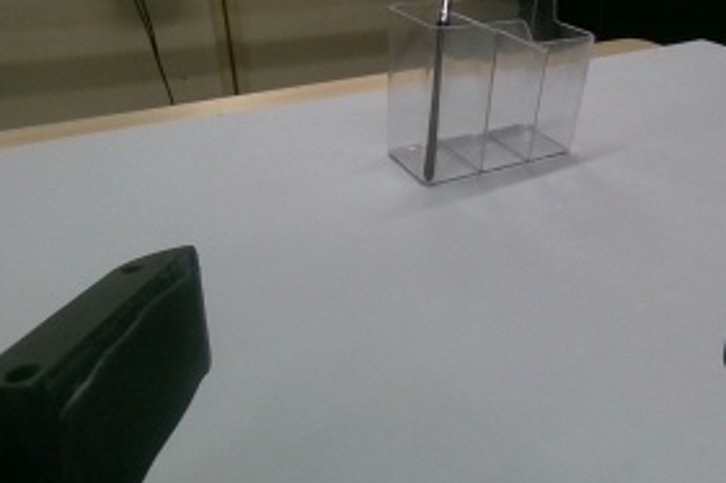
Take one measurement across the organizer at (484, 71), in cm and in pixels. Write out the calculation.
True size ≈ 13.3 cm
Opposite edges: (388, 89), (582, 89)
Size in the image = 582 - 388 = 194 px
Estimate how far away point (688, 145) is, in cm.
43.5
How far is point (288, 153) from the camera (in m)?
0.40
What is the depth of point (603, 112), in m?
0.49
